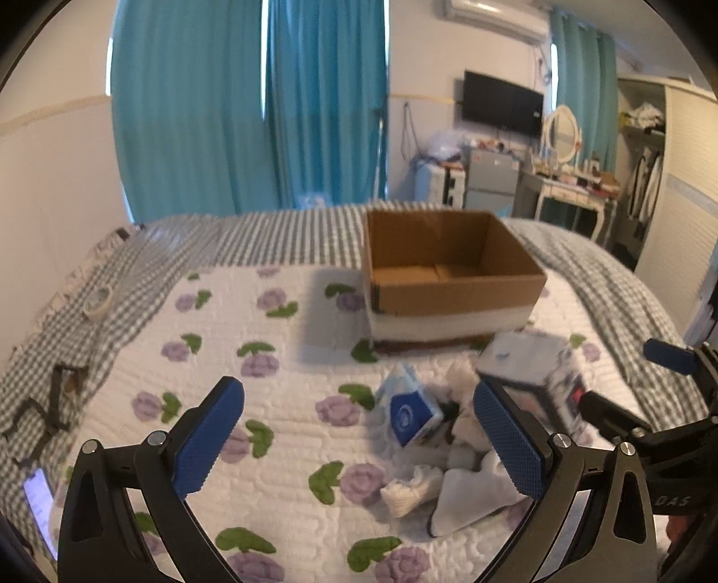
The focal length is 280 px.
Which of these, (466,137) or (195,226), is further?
(466,137)

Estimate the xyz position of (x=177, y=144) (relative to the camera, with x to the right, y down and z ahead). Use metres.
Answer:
(-0.772, -0.679, 0.867)

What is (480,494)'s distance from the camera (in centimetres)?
15.3

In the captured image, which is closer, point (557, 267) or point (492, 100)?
point (557, 267)

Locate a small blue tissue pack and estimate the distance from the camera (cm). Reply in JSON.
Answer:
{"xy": [411, 415], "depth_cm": 23.4}

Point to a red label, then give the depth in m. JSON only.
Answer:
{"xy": [578, 396], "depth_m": 0.158}

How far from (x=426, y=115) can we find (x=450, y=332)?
6.788ft

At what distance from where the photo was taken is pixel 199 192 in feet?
3.674

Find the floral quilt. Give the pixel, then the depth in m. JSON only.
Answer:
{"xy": [269, 359], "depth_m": 0.333}

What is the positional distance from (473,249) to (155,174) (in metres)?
1.126

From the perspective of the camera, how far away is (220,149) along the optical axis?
1209 mm

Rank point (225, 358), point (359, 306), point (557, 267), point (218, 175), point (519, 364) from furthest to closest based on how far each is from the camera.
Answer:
point (218, 175), point (557, 267), point (359, 306), point (225, 358), point (519, 364)

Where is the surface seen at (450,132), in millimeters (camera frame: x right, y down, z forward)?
(723, -1296, 1739)

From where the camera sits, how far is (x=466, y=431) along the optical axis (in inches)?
8.15

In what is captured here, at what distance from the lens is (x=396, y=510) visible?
7.25 inches

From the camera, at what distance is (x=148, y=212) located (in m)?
0.798

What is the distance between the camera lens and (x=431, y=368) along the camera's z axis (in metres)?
0.321

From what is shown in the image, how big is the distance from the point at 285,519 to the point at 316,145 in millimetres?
2302

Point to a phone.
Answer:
[38, 498]

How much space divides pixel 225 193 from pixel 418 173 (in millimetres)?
1339

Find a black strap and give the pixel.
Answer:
[53, 408]

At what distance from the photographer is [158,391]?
0.276m
